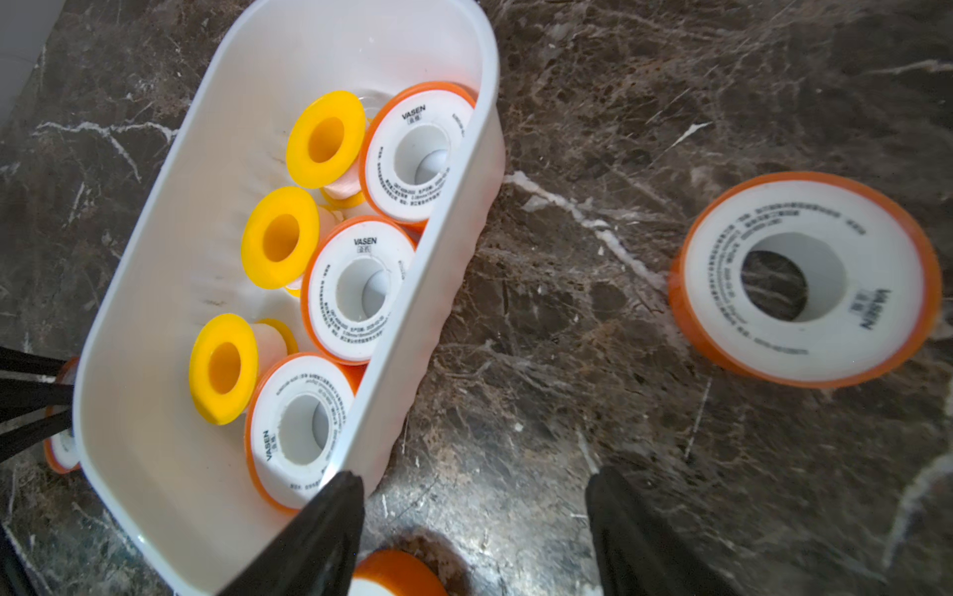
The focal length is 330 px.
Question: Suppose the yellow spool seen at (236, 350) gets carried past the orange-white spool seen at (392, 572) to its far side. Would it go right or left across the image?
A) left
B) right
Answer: B) right

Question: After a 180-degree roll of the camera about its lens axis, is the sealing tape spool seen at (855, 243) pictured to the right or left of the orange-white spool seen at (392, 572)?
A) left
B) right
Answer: A) left

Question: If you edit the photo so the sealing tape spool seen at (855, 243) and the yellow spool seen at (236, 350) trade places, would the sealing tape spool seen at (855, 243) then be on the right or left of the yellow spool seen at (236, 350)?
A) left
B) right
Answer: A) left

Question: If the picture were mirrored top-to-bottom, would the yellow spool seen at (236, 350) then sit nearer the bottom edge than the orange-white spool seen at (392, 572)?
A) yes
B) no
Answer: A) yes

